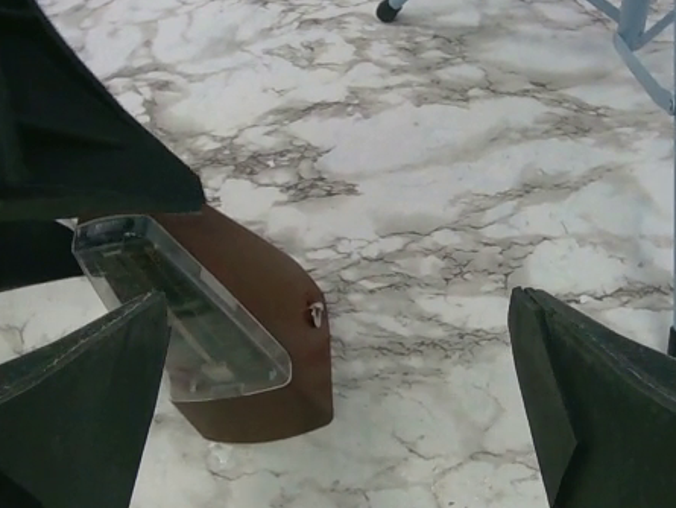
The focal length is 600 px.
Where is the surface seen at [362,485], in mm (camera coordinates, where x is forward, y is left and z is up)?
(371, -15, -142)

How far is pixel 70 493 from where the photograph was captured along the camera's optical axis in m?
0.103

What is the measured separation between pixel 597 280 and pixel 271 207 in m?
0.260

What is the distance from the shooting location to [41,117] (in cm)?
18.9

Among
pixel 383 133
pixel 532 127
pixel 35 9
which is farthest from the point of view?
pixel 383 133

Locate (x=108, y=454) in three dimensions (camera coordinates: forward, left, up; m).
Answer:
(0.117, 0.044, -0.038)

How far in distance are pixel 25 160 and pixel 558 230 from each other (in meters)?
0.349

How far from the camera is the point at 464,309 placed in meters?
0.411

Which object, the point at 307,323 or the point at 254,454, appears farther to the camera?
the point at 254,454

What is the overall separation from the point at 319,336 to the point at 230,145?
247mm

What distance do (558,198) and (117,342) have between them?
380 mm

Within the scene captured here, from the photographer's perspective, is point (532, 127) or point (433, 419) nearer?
point (433, 419)

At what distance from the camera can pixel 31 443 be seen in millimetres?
91

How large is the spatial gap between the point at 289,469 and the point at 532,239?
22.9 centimetres

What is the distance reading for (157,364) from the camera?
0.144 m

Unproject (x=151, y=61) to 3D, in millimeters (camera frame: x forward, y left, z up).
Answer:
(642, 202, 208)

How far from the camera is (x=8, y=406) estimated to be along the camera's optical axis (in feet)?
0.281

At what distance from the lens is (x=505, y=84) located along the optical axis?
50.2cm

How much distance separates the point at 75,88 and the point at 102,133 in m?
0.017

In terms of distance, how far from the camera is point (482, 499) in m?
0.350

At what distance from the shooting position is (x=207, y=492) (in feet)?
1.295

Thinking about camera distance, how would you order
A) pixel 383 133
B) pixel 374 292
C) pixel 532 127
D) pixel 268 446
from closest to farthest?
pixel 268 446 → pixel 374 292 → pixel 532 127 → pixel 383 133
